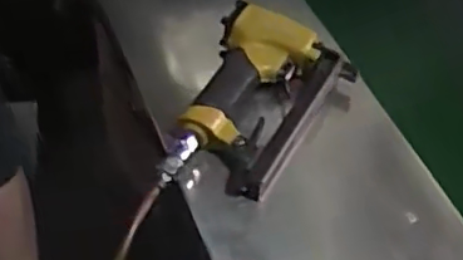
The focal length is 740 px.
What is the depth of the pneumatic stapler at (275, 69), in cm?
70.2
